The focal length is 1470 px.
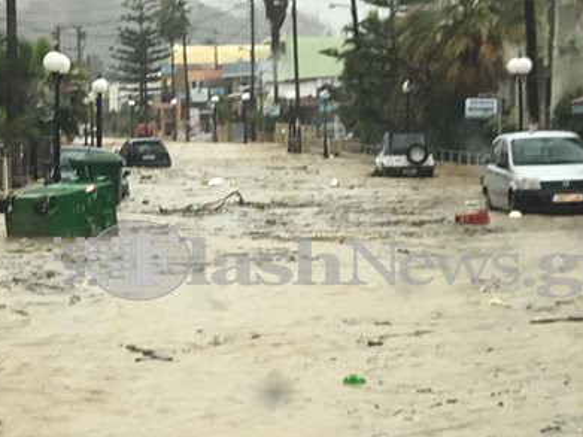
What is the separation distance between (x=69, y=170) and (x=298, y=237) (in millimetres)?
9220

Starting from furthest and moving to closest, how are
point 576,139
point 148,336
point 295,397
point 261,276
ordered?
1. point 576,139
2. point 261,276
3. point 148,336
4. point 295,397

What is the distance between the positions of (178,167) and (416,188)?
69.5 feet

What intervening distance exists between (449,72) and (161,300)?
1595 inches

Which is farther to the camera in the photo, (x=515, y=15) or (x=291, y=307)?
(x=515, y=15)

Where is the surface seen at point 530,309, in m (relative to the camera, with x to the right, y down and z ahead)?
(2.16, 0.82, 13.37)

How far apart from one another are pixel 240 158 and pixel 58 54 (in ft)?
131

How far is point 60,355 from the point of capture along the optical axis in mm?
11183

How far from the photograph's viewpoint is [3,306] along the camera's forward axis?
14069 mm

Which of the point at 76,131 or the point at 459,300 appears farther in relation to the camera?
the point at 76,131

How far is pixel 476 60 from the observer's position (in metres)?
53.4

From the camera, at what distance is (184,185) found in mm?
43702

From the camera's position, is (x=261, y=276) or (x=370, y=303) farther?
(x=261, y=276)

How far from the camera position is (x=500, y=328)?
1217 cm

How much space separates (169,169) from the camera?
57285 mm

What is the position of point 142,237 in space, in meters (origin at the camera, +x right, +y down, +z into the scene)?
(-2.31, 0.30, 22.80)

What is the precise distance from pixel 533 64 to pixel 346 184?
8230mm

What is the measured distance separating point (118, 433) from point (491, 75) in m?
46.3

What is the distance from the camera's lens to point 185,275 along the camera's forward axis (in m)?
17.1

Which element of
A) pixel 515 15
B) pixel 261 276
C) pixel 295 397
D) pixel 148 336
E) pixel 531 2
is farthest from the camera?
pixel 515 15

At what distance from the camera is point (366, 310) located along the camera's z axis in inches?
533

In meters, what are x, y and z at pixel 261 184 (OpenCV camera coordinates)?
(-0.90, -1.03, 44.46)

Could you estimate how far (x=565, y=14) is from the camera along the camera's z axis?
1882 inches
